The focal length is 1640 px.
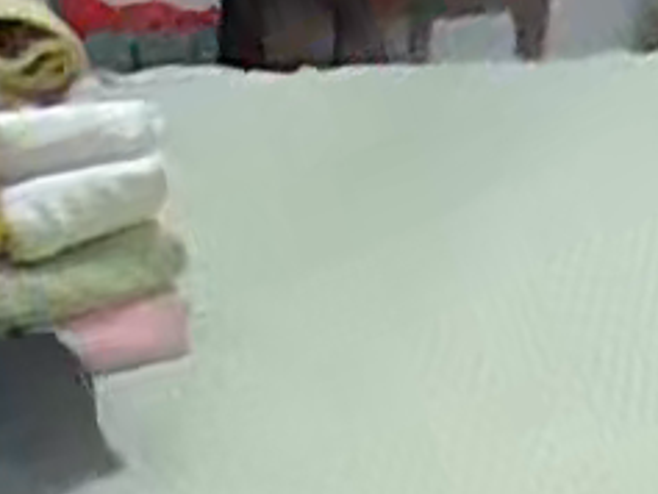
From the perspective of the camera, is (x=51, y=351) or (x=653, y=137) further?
(x=653, y=137)

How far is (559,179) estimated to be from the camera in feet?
5.488

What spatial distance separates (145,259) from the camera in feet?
3.512

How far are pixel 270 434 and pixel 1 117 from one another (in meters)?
0.258

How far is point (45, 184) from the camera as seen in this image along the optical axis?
100.1 cm

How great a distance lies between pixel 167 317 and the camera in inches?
43.31

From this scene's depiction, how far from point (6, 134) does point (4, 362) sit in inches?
5.55

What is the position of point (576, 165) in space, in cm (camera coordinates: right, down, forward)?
(24.3, -8.1, 163.0)

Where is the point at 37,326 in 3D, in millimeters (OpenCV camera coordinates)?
(-183, 50, 1022)

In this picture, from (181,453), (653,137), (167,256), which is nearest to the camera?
(181,453)

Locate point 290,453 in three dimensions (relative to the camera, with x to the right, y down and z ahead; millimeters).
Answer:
(-24, 126, 1006)

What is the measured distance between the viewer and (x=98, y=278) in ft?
3.442

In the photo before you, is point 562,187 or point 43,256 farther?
point 562,187

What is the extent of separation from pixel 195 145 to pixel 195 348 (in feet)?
0.459

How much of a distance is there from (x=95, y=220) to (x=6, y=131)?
0.080 metres

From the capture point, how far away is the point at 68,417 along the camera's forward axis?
1065 millimetres

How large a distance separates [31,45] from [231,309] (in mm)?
241

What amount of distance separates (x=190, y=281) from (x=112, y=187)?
3.92 inches

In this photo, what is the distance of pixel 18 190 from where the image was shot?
0.994 m

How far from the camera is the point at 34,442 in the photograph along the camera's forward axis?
1.045 metres

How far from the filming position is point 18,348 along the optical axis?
3.314 feet

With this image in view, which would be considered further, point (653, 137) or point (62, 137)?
point (653, 137)

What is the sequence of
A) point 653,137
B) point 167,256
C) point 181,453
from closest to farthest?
point 181,453
point 167,256
point 653,137
